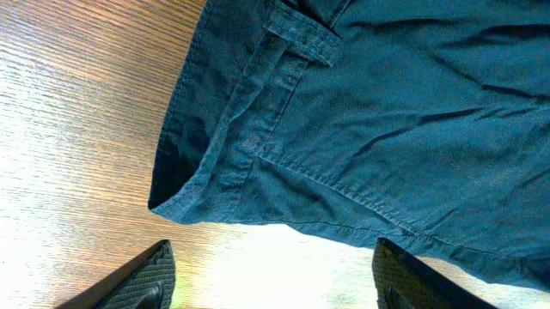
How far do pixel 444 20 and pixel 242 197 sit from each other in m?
0.13

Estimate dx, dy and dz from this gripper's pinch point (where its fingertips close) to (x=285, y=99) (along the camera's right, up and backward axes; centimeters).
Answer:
(0.5, 6.0, -3.7)

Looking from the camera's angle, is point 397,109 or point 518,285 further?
point 518,285

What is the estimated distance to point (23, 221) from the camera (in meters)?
0.17

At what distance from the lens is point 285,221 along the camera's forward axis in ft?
0.58

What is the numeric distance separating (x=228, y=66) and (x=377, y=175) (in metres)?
0.11

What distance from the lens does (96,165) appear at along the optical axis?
156mm

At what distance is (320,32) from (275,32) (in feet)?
0.06

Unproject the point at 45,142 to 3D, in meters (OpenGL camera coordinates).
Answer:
(-0.121, 0.007, -0.144)

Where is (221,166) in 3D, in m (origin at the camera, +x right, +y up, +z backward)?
(-0.026, -0.005, -0.131)

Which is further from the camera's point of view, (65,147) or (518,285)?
(518,285)

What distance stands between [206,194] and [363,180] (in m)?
0.10

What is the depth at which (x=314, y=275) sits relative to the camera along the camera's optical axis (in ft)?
0.80

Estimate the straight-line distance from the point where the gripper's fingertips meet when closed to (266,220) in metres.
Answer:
0.07

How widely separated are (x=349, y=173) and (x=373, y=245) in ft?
0.30

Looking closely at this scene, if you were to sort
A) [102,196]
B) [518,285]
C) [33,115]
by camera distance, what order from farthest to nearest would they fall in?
[518,285] > [102,196] > [33,115]

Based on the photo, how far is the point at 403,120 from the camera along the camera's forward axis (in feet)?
0.51

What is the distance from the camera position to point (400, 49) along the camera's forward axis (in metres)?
0.13

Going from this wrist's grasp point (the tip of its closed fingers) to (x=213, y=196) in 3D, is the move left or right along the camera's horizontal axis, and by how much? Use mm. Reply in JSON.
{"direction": "left", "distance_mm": 30}

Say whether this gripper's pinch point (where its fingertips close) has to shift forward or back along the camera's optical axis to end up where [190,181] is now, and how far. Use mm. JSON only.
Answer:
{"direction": "forward", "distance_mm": 19}

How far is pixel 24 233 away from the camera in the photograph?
170mm

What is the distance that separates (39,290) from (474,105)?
1.009ft

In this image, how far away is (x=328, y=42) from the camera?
120 mm

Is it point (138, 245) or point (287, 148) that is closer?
point (287, 148)

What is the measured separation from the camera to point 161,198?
14.2cm

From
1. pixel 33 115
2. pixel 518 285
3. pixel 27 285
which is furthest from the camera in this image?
pixel 518 285

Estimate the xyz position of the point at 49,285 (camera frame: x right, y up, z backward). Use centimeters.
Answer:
(-16.0, -9.2, -19.5)
